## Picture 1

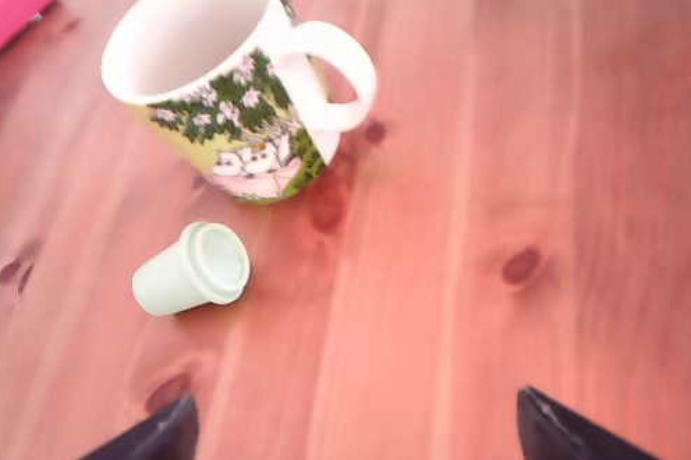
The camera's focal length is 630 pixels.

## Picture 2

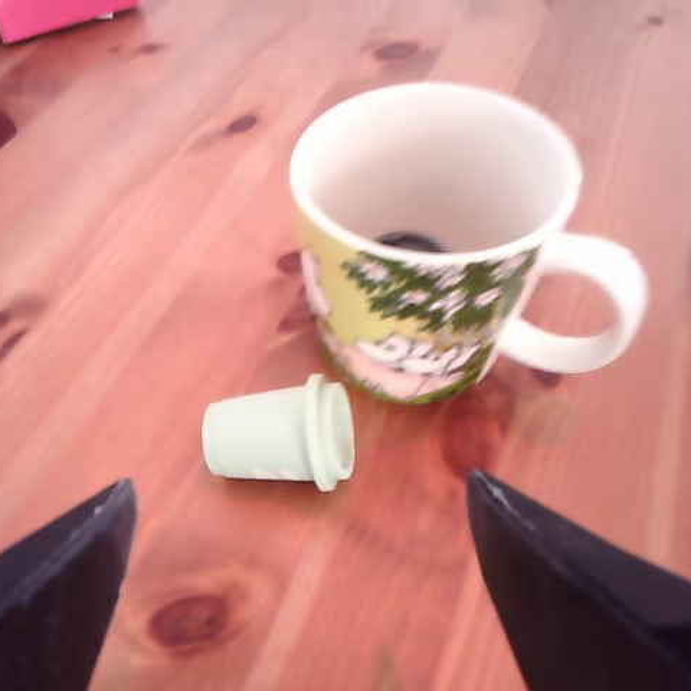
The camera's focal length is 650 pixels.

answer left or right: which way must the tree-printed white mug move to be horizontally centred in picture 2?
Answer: Left
